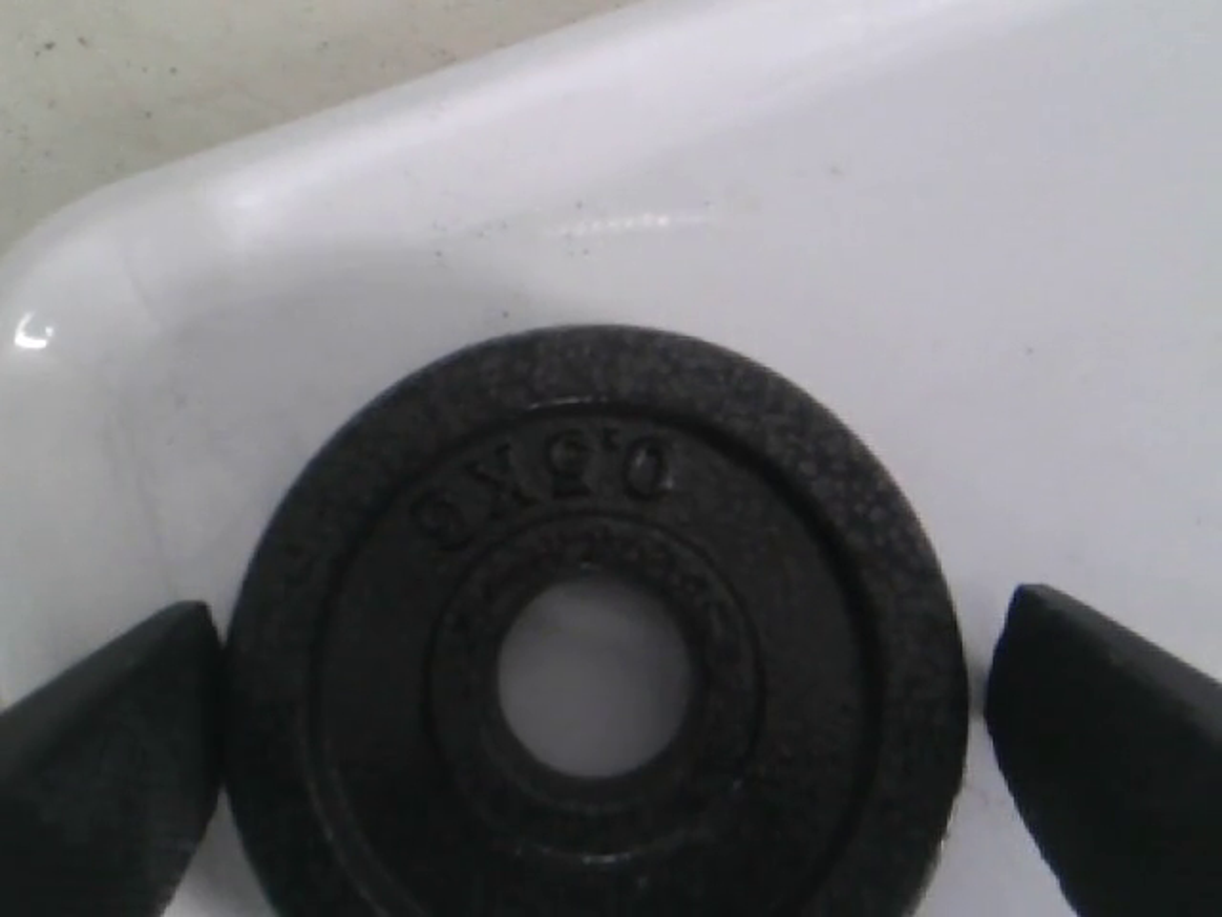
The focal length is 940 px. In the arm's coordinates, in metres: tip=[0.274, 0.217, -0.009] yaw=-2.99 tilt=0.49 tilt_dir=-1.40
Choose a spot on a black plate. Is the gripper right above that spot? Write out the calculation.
Black plate: at (594, 669)
Going straight down, the gripper lands at: (619, 682)
Gap right in the picture ~ -0.003 m
Gap up in the picture ~ 0.001 m
Picture right, in the arm's axes = (cos(yaw), sin(yaw)) = (cos(-2.99), sin(-2.99)) = (-0.989, -0.151)
Picture up, in the arm's axes = (-sin(yaw), cos(yaw)) = (0.151, -0.989)
Move = gap right * picture right + gap up * picture up = -0.003 * (-0.989, -0.151) + 0.001 * (0.151, -0.989) = (0.003, -0.001) m
New position = tip + move = (0.274, 0.217) + (0.003, -0.001) = (0.277, 0.216) m
Distance to move = sqrt(0.003**2 + (-0.001)**2) = 0.003 m
Lined up (within 0.02 m)? 0.003 < 0.02, so yes
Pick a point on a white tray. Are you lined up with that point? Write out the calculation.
White tray: at (860, 251)
Going straight down, the gripper lands at: (619, 682)
Gap right in the picture ~ 0.032 m
Gap up in the picture ~ 0.059 m
Picture right, in the arm's axes = (cos(yaw), sin(yaw)) = (cos(-2.99), sin(-2.99)) = (-0.989, -0.151)
Picture up, in the arm's axes = (-sin(yaw), cos(yaw)) = (0.151, -0.989)
Move = gap right * picture right + gap up * picture up = 0.032 * (-0.989, -0.151) + 0.059 * (0.151, -0.989) = (-0.023, -0.063) m
New position = tip + move = (0.274, 0.217) + (-0.023, -0.063) = (0.251, 0.154) m
Distance to move = sqrt((-0.023)**2 + (-0.063)**2) = 0.067 m
Lined up (within 0.02 m)? 0.067 >= 0.02, so no
